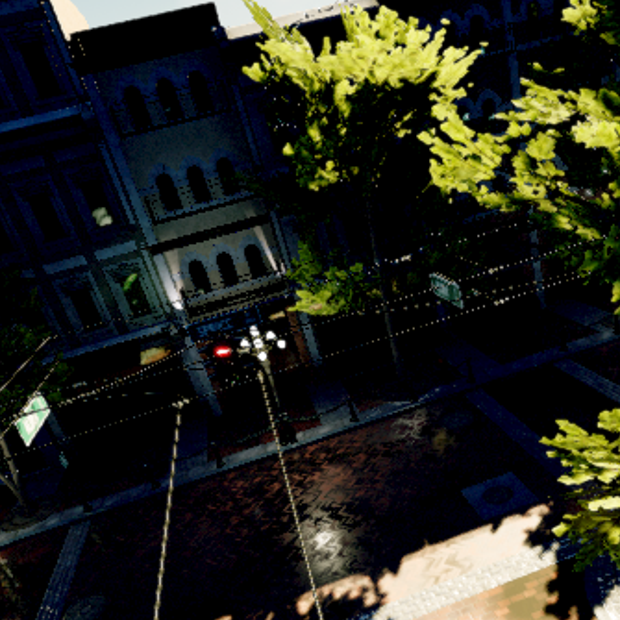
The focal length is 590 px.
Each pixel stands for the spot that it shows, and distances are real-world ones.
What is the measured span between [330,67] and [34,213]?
1137 cm

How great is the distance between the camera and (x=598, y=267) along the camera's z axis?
4.14m

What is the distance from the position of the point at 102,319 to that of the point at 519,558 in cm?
1564

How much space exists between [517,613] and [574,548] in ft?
6.48

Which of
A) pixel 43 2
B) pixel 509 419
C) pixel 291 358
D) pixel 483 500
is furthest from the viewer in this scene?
pixel 291 358

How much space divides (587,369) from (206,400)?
13191 mm

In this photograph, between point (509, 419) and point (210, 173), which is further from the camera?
point (210, 173)

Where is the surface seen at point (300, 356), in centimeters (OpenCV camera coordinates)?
(-25, 183, 2197)

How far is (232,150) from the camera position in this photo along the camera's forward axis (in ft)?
67.4

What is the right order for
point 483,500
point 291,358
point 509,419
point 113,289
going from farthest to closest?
point 291,358 > point 113,289 > point 509,419 > point 483,500

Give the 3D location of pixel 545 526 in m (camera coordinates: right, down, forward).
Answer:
(4.91, 4.51, 11.33)

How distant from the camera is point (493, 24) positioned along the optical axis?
20.8 meters

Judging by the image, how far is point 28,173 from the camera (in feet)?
65.4

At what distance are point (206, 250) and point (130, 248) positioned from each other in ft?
7.77

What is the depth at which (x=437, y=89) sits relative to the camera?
44.5 ft

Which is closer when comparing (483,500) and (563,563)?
(563,563)

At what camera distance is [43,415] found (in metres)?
12.3

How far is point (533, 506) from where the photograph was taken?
1205 cm

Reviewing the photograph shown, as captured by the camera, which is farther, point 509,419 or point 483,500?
point 509,419

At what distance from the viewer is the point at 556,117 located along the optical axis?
679 centimetres

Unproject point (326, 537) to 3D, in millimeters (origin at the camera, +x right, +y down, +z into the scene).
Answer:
(398, 5330, 13157)

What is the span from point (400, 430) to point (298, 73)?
9706 millimetres

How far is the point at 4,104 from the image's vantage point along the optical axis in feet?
63.6
